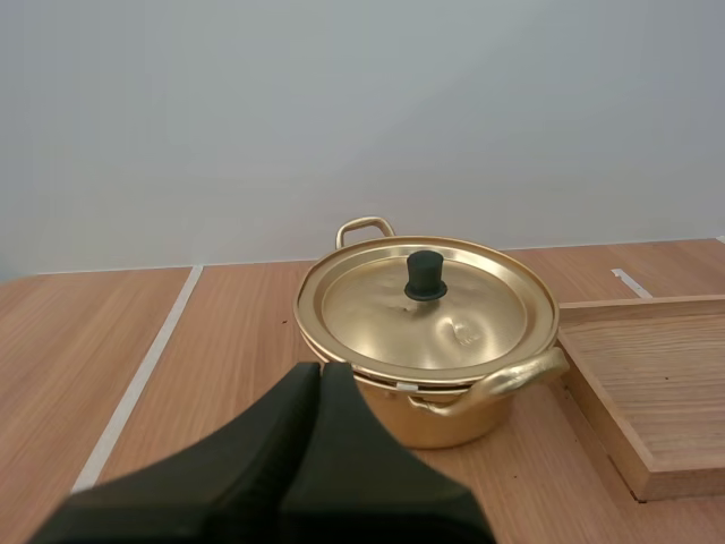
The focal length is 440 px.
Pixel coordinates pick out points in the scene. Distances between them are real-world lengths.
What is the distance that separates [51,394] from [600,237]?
55.8cm

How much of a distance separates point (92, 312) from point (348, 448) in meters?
0.43

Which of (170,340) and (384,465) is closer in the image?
(384,465)

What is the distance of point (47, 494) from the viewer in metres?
0.25

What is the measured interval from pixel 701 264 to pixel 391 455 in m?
0.54

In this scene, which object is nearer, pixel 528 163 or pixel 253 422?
pixel 253 422

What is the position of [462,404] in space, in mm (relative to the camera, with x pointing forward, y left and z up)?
(217, -45, -66)

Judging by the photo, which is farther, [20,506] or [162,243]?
[162,243]

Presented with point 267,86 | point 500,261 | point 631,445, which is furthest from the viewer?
point 267,86

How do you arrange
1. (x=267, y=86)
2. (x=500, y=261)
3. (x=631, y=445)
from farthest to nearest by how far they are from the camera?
(x=267, y=86), (x=500, y=261), (x=631, y=445)

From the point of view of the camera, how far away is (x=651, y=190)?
1.607ft

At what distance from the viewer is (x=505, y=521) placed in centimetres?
23.3

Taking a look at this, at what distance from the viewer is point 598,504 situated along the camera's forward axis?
240 mm

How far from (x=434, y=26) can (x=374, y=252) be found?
21.6cm

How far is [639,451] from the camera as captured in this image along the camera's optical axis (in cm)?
24.0

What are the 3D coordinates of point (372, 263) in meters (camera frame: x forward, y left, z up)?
(0.343, -0.001, 0.006)

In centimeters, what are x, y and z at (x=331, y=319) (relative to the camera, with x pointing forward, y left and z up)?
(27.8, 2.5, -3.0)

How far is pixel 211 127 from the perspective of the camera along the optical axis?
0.42 m

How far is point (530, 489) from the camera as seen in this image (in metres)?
0.25

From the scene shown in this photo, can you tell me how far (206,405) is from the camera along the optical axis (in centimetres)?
31.1

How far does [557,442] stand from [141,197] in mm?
439

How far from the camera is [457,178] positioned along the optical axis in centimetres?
46.7

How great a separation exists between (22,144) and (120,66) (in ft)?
0.43
